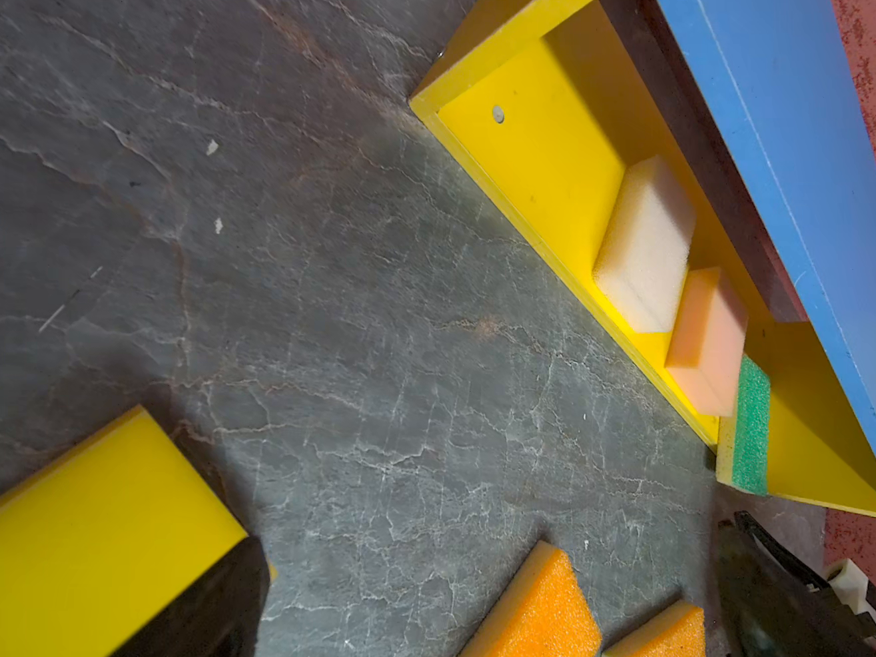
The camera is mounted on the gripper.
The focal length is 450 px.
* **TCP advance needed to reach the cream rectangular foam sponge at <639, 269>:** 22.4 centimetres.
* **required lateral move for the cream rectangular foam sponge at <639, 269>:** Right.
